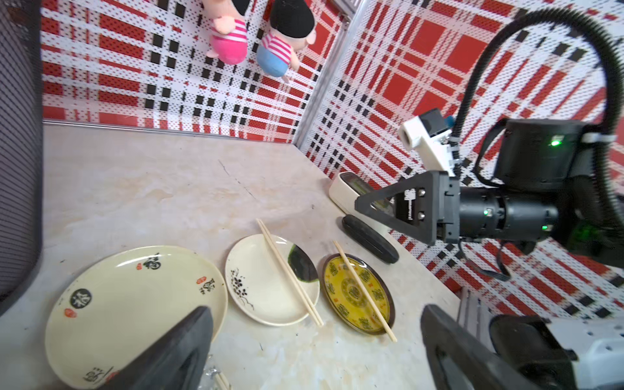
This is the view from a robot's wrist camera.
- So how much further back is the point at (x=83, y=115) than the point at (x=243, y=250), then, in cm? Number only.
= 9.2
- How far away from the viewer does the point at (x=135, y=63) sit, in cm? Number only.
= 45.4
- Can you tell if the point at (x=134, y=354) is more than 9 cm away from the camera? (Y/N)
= Y
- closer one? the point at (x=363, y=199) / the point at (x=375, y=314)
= point at (x=363, y=199)
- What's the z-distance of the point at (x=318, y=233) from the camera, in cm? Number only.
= 49.6
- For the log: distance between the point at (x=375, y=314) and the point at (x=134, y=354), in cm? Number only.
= 33.5
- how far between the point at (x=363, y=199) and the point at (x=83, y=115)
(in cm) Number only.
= 58.3
